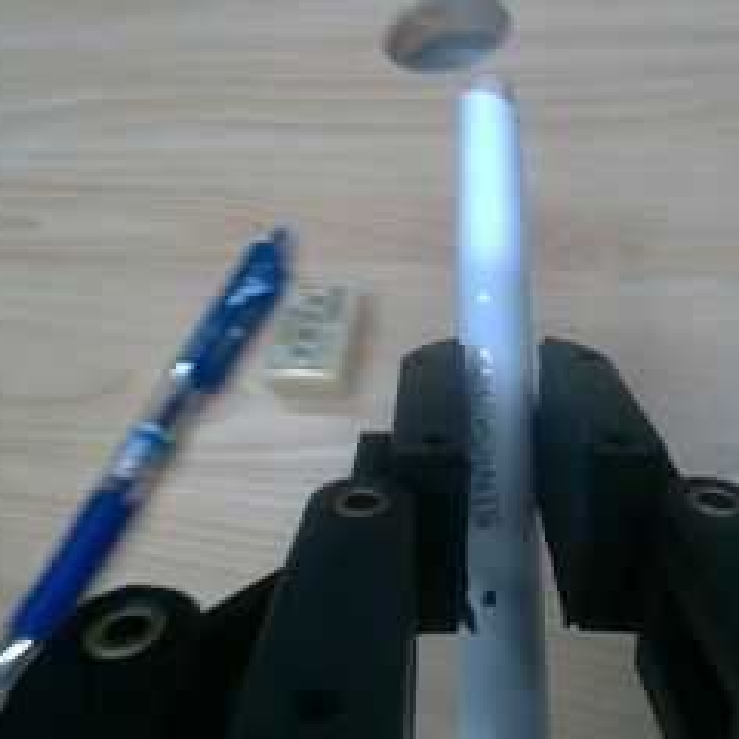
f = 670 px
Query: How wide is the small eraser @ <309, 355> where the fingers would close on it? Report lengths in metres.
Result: About 0.022 m.
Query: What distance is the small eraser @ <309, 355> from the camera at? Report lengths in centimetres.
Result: 18.1 cm from the camera.
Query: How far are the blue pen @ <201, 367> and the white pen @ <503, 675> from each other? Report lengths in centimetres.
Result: Approximately 13.6 cm.
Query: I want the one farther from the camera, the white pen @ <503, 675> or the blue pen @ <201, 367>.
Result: Looks like the blue pen.
